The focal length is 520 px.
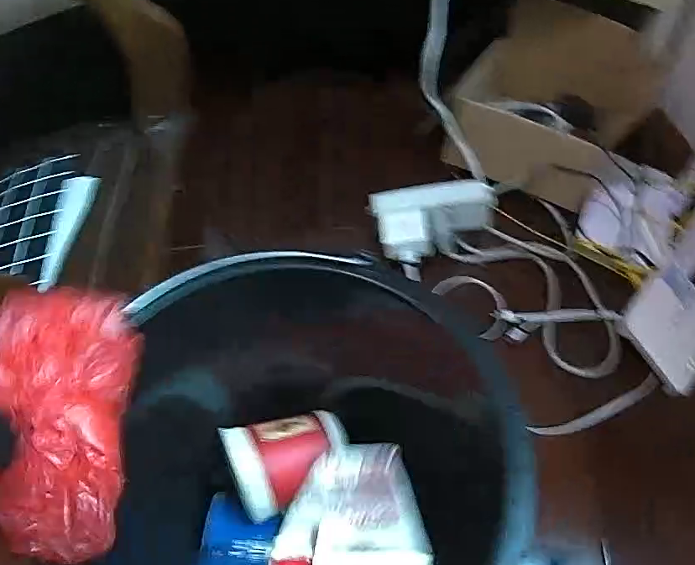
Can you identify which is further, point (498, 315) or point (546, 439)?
point (498, 315)

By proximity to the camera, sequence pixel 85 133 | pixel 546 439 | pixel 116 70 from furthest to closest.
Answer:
pixel 85 133 → pixel 116 70 → pixel 546 439

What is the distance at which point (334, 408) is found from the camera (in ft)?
1.253

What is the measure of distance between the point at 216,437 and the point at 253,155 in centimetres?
49.0

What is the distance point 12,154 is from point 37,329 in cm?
67.8

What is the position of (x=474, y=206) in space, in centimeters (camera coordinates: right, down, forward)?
(14.5, -9.3, 58.8)

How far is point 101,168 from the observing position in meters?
0.613

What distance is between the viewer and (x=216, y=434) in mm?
372

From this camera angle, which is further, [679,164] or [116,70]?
[679,164]

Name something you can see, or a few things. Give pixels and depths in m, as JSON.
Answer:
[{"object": "red cup", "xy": [281, 462], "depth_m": 0.339}]

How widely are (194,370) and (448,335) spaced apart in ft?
0.570

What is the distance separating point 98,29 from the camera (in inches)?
20.84

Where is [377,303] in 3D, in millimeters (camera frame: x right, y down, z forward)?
(16, 12, 285)

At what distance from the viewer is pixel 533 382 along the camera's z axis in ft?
1.659

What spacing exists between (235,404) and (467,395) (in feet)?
0.625

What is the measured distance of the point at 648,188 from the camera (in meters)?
0.666

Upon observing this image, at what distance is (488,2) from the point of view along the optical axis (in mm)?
763

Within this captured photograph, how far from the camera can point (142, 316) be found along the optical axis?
0.269 m
